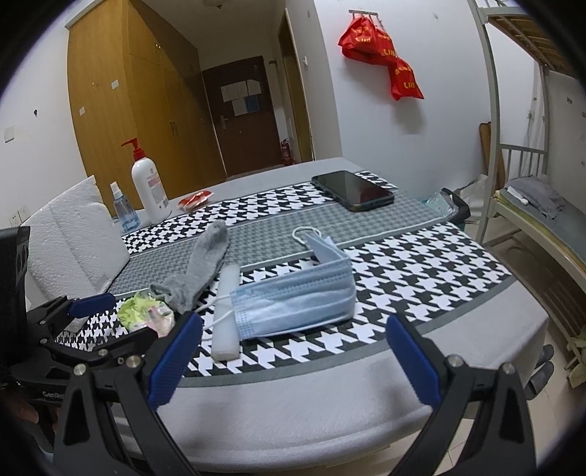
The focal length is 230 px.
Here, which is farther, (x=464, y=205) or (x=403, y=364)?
(x=464, y=205)

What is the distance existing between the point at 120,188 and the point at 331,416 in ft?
5.905

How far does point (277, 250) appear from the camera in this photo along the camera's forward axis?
10.13 inches

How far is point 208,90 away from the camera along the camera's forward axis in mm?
2869

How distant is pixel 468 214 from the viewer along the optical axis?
44.51 inches

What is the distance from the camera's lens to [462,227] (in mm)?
1207

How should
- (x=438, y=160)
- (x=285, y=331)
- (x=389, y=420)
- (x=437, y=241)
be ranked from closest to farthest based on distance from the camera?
(x=389, y=420) < (x=285, y=331) < (x=437, y=241) < (x=438, y=160)

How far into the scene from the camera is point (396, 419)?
0.304 ft

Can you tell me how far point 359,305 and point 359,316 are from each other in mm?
10

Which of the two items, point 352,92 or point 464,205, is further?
point 464,205

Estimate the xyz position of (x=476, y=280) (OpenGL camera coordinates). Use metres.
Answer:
(0.173, -0.030, -0.158)

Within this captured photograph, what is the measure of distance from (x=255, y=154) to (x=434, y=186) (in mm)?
3033

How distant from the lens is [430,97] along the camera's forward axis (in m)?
1.074

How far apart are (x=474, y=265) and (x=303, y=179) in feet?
1.202

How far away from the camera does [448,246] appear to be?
20.5cm

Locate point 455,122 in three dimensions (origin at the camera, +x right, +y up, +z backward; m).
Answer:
(1.241, 0.974, -1.178)

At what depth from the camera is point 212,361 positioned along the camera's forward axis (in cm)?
15.0

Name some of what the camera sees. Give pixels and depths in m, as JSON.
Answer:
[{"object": "houndstooth-covered table", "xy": [422, 263], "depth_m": 0.195}]
